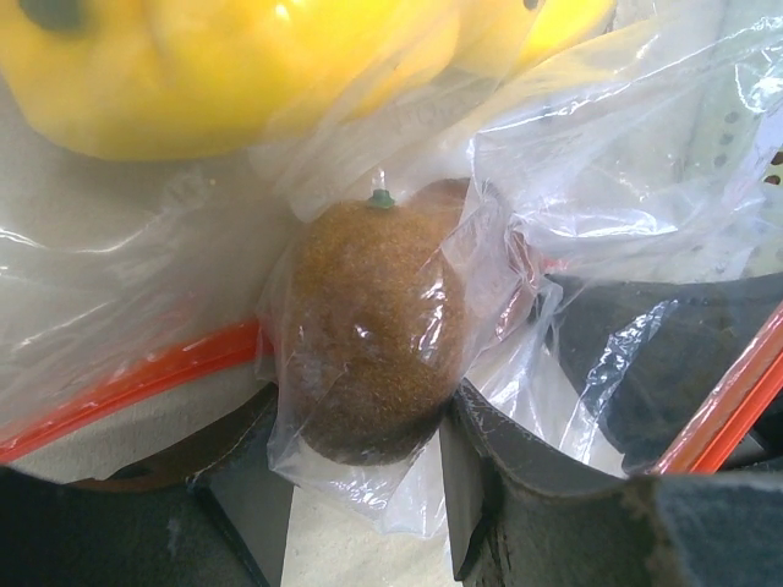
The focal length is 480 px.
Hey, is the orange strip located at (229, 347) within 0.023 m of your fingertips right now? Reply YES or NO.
NO

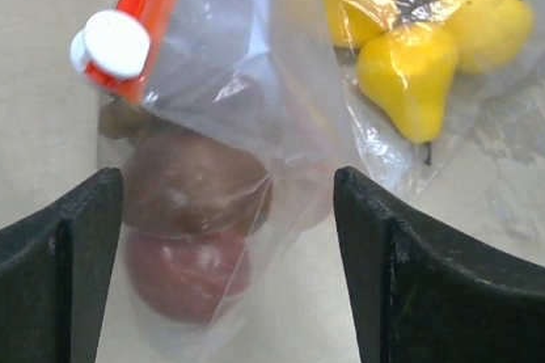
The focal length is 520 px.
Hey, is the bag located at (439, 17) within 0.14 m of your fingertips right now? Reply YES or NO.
NO

